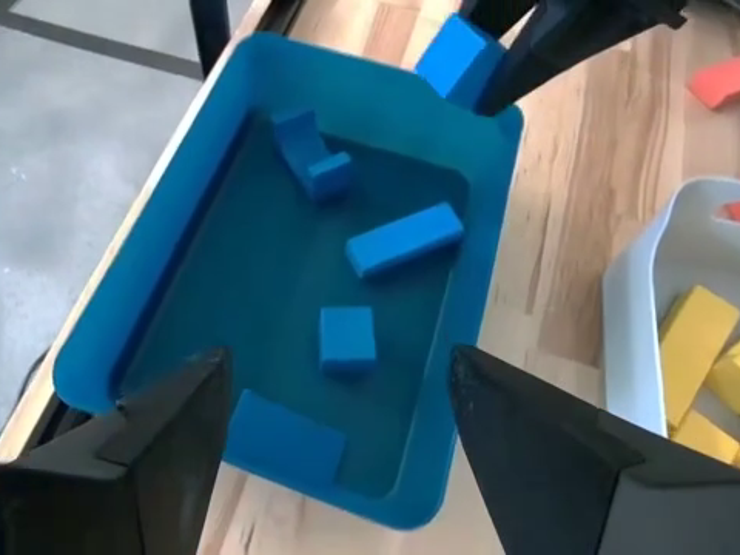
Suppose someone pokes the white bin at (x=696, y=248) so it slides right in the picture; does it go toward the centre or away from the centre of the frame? away from the centre
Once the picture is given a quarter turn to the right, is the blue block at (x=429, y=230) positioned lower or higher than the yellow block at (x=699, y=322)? higher
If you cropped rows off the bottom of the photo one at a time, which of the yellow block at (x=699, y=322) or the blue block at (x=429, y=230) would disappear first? the yellow block
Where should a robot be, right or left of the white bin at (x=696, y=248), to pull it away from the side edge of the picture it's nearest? left
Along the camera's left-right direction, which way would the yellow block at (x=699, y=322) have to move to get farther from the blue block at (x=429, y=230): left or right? right
